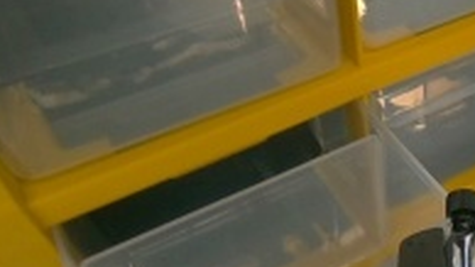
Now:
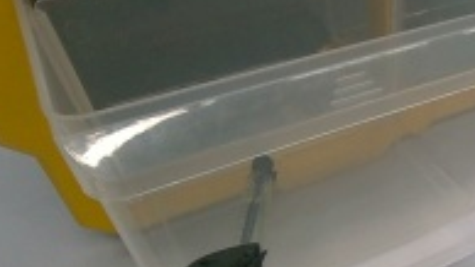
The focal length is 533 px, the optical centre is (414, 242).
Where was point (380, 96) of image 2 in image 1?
out of view
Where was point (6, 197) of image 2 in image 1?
out of view
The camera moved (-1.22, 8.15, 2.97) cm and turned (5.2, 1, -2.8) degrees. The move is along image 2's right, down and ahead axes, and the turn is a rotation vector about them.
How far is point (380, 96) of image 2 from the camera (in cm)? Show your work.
Match in image 1: out of view, so can't triangulate
Depth by eye ≈ 12.5 cm
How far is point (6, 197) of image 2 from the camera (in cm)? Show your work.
Match in image 1: out of view, so can't triangulate
Depth by eye ≈ 23.2 cm
